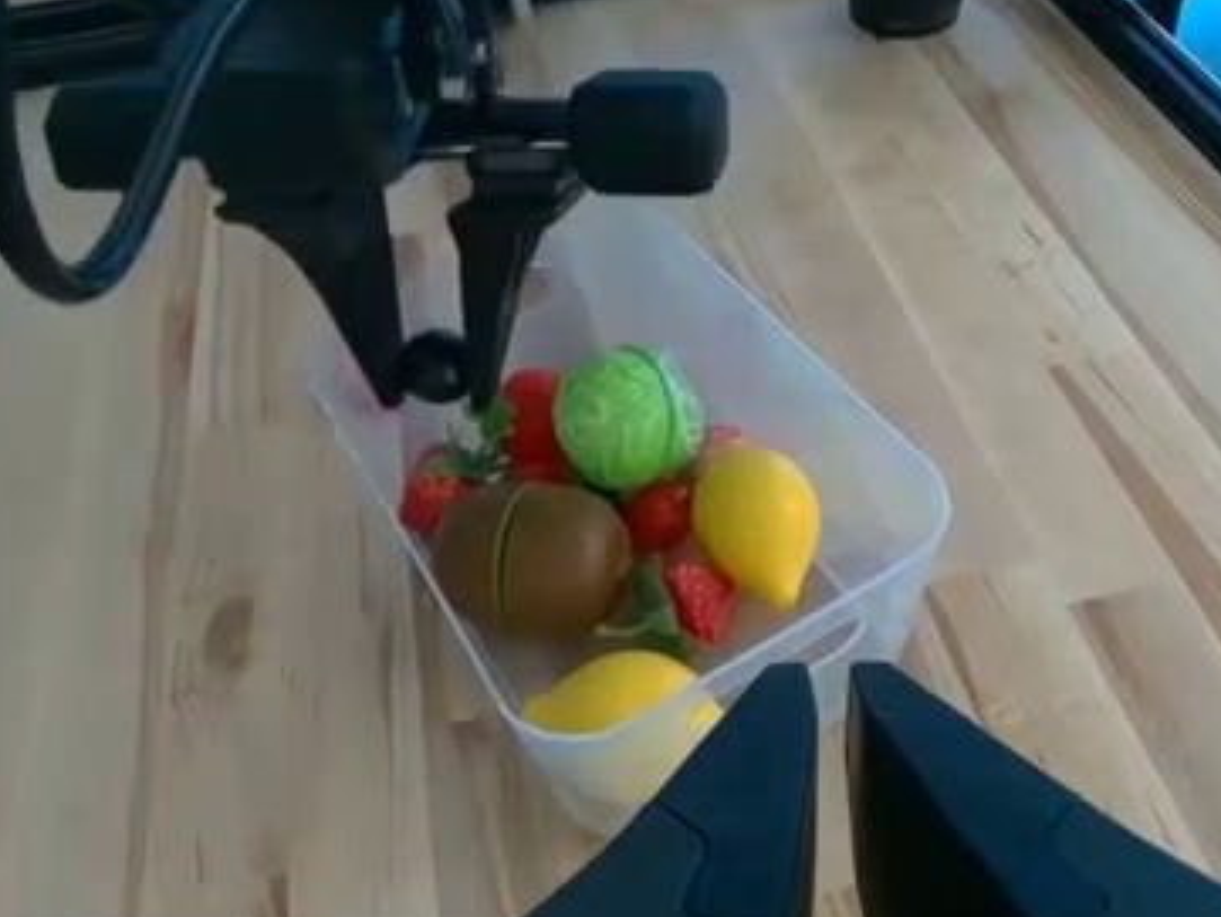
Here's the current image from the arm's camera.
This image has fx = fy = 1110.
how wide would u say the brown fruit is
Reply in plain English.
In reality, the brown fruit is 6.6 cm wide.
width check, the yellow lemon seen at (x=755, y=502) vs 9 cm: is it wider
no
Please tell me the depth of the brown fruit as seen from the camera. Reply in plain English.
The picture puts the brown fruit at a depth of 35.4 cm.
